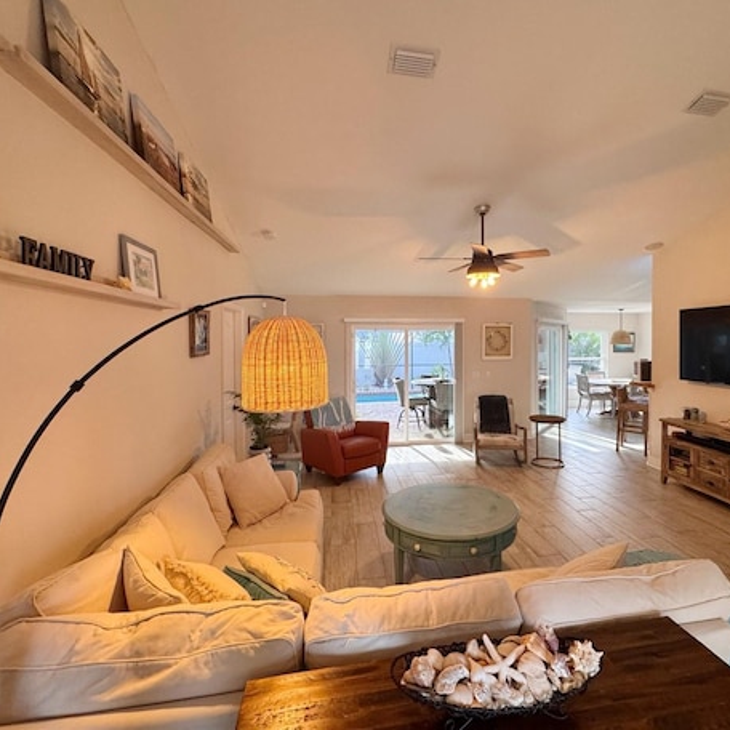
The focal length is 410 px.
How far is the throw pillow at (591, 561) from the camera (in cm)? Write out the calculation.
Edge pixels: (556, 569), (625, 553)
Physical size ≈ 28.5 cm
Size in pixels = √((625 - 556)² + (569 - 553)²) = 71 px
Depth = focal length × physical size / size in pixels = 410 × 28.5 / 71 = 164.6 cm
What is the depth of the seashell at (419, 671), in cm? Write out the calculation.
Edge pixels: (403, 674), (436, 674)
Physical size ≈ 7.3 cm
Size in pixels = 436 - 403 = 33 px
Depth = focal length × physical size / size in pixels = 410 × 7.3 / 33 = 90.7 cm
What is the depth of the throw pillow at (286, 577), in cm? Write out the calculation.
Edge pixels: (239, 552), (312, 601)
Physical size ≈ 34.3 cm
Size in pixels = √((312 - 239)² + (601 - 552)²) = 88 px
Depth = focal length × physical size / size in pixels = 410 × 34.3 / 88 = 159.8 cm
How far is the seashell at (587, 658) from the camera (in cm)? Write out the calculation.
Edge pixels: (586, 639), (586, 678)
Physical size ≈ 8.9 cm
Size in pixels = 678 - 639 = 39 px
Depth = focal length × physical size / size in pixels = 410 × 8.9 / 39 = 93.6 cm
